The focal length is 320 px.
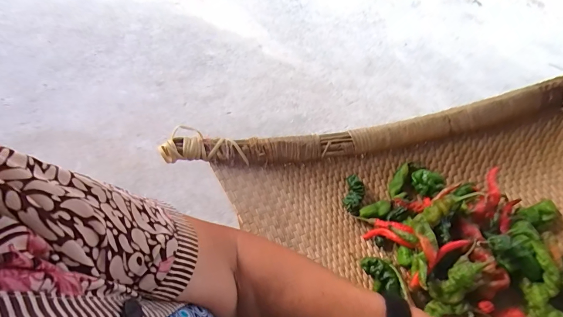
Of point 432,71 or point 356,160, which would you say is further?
point 432,71

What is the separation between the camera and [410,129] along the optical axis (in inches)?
19.96

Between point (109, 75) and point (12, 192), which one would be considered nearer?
point (12, 192)

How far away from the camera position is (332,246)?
1.486 ft

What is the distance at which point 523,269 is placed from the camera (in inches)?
15.59

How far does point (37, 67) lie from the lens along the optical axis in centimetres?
127.2

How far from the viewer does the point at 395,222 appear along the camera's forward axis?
45.7cm

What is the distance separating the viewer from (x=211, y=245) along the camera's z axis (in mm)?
272

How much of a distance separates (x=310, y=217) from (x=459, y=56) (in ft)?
5.866

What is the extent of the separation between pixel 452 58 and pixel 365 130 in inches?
63.99

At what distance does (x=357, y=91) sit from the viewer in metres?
1.531

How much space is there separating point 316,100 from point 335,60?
0.402 m

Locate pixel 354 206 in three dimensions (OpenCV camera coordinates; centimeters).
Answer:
(10.9, 7.2, 47.1)

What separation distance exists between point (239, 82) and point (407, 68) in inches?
35.82

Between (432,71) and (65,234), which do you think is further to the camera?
(432,71)

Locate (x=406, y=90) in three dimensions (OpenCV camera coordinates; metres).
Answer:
(0.606, -0.329, 1.531)

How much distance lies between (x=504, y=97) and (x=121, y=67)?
1.360 metres

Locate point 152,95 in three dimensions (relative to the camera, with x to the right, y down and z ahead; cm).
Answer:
(-51.5, -25.1, 125.8)

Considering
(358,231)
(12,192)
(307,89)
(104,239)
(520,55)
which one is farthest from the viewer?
(520,55)

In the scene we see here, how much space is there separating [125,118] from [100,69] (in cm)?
31.4

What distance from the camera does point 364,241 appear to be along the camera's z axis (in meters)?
0.470

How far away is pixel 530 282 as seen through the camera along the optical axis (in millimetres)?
398

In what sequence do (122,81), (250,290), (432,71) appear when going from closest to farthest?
(250,290) → (122,81) → (432,71)
